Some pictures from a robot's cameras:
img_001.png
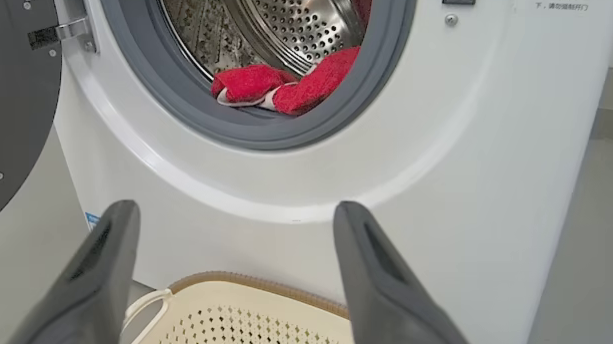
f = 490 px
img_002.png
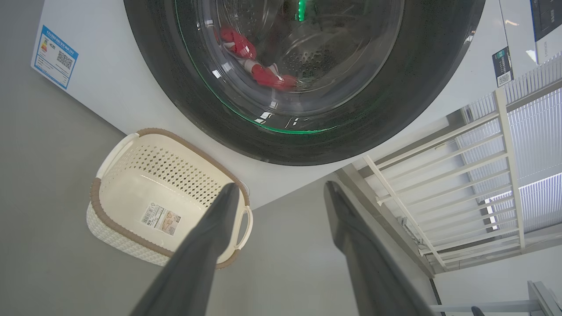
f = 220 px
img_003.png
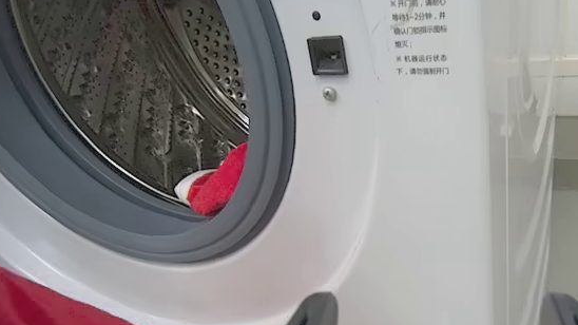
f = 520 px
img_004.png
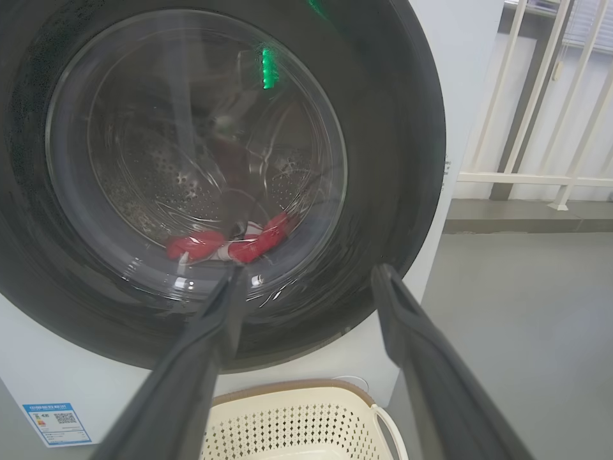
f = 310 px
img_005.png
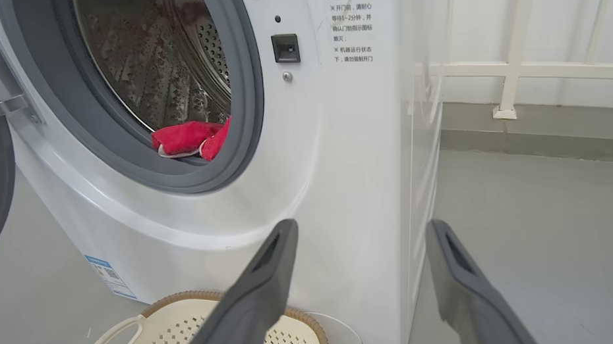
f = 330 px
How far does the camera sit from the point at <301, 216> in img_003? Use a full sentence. Along the camera's viewing axis, the point at <301, 216> in img_003 is 39.3 centimetres out.
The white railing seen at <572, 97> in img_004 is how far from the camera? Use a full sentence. From the lens, the white railing seen at <572, 97> in img_004 is about 131.1 centimetres away.
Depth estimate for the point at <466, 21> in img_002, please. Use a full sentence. Along the camera's viewing axis, the point at <466, 21> in img_002 is 25.8 centimetres out.
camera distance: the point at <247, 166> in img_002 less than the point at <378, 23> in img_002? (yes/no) no
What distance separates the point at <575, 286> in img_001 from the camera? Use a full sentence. The distance between the lens and the point at <575, 286> in img_001 is 77.4 centimetres.
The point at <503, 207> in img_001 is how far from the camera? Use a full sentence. The point at <503, 207> in img_001 appears at a camera distance of 41.9 centimetres.
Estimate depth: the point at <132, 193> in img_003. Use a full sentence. From the lens, the point at <132, 193> in img_003 is about 56.8 centimetres away.
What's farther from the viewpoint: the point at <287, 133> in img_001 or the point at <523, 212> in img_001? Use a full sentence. When the point at <287, 133> in img_001 and the point at <523, 212> in img_001 are compared by camera distance, the farther is the point at <287, 133> in img_001.
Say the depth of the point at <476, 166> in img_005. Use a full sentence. From the look of it, the point at <476, 166> in img_005 is 93.9 centimetres from the camera.
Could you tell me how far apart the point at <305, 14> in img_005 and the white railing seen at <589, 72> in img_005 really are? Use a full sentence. The distance separating the point at <305, 14> in img_005 and the white railing seen at <589, 72> in img_005 is roughly 109.5 centimetres.
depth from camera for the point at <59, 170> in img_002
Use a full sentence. Relative to the camera, the point at <59, 170> in img_002 sits at a depth of 39.6 centimetres.
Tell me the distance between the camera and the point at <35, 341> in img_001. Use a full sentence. The distance between the lens and the point at <35, 341> in img_001 is 6.7 centimetres.
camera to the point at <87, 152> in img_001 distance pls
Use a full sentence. The estimated depth of the point at <87, 152> in img_001 from the camera is 62.9 centimetres.
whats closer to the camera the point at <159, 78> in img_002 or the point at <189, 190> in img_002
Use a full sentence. The nearer to the camera, of the point at <159, 78> in img_002 and the point at <189, 190> in img_002, is the point at <159, 78> in img_002.
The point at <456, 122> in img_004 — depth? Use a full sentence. Looking through the camera, the point at <456, 122> in img_004 is about 35.4 centimetres away.
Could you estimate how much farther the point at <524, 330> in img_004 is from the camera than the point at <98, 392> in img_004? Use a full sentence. The point at <524, 330> in img_004 sits deeper in the scene than the point at <98, 392> in img_004, by 40.6 centimetres.
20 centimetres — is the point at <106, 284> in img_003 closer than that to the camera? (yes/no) no
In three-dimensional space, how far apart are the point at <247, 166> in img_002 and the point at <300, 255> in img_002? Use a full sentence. distance from the point at <247, 166> in img_002 to the point at <300, 255> in img_002 is roughly 50.5 centimetres
